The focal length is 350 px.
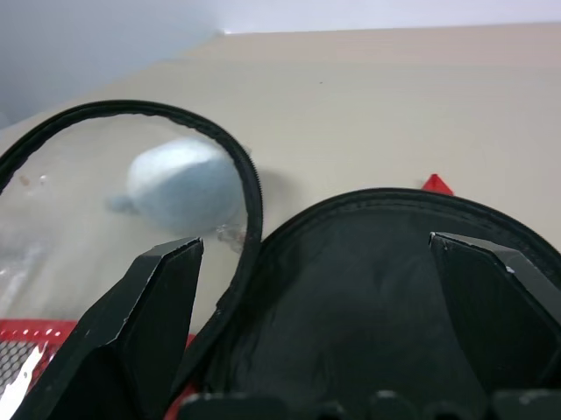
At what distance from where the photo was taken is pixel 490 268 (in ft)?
0.24

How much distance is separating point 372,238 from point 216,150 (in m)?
0.11

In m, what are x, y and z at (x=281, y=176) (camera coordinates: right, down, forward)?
(0.005, -0.026, 0.272)

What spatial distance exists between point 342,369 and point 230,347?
0.175 ft

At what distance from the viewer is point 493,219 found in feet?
0.59

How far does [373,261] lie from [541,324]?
5.10 inches

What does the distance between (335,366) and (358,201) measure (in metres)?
0.10

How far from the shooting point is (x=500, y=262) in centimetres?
7.3

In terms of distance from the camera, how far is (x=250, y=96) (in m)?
0.42

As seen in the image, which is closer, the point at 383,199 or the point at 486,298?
the point at 486,298

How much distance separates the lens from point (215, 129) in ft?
0.70

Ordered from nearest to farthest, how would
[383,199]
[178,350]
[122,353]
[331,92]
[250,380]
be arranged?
[122,353]
[178,350]
[250,380]
[383,199]
[331,92]

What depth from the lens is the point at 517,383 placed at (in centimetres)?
6.7

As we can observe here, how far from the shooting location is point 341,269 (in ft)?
0.62

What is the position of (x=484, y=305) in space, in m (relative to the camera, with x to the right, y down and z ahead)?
(0.046, 0.021, 0.076)

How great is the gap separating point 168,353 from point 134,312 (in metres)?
0.02

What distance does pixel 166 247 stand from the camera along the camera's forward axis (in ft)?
0.29

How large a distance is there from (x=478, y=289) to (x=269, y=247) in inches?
5.38

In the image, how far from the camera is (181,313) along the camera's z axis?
0.08 metres

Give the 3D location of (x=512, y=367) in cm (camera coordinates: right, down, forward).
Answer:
(4.7, 3.1, 6.8)

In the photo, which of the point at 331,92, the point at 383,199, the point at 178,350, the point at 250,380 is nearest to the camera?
the point at 178,350

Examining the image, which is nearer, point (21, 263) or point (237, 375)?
point (237, 375)
